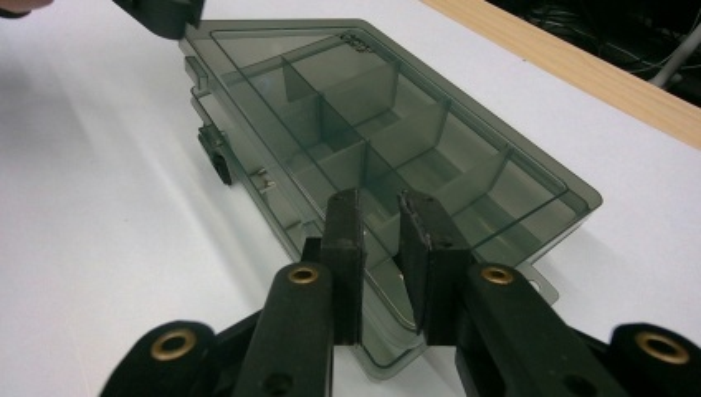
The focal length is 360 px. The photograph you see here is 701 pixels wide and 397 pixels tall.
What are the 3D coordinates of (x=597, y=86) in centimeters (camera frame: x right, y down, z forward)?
(23.1, -10.4, 33.1)

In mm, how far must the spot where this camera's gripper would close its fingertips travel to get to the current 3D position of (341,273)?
39

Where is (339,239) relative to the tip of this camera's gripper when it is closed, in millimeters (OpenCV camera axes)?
(-11, 1, -33)

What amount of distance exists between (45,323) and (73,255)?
0.037 meters

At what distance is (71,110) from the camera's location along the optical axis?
0.264 metres

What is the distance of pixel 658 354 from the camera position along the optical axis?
5.6 centimetres

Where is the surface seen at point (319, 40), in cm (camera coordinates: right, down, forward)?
(-2.0, -11.1, 25.1)

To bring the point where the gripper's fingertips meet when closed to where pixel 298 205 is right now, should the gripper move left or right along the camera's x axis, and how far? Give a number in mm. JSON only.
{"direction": "left", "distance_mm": 29}

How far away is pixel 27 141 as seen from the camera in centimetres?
24.4

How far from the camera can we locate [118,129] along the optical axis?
0.253 m

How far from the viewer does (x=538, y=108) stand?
278 millimetres

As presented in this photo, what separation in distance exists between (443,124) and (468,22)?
22.8cm

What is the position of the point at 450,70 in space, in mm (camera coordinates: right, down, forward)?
(87, -110, 307)

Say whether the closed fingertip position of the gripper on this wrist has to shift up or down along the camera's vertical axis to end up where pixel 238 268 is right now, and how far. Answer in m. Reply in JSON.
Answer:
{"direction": "down", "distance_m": 0.030}

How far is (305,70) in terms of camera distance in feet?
0.813

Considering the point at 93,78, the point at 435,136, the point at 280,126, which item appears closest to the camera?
the point at 280,126

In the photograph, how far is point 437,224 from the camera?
86mm

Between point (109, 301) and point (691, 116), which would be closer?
point (109, 301)

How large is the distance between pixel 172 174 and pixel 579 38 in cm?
173.5

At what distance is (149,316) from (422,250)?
159mm

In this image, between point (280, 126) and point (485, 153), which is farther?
point (485, 153)

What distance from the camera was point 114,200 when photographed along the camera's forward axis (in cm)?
21.8

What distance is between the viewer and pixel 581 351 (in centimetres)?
5.3

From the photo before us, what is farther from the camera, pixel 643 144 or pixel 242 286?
pixel 643 144

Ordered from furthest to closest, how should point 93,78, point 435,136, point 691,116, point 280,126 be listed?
point 691,116 > point 93,78 > point 435,136 > point 280,126

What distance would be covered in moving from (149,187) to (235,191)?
5.4 cm

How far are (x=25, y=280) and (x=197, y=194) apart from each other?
9.5cm
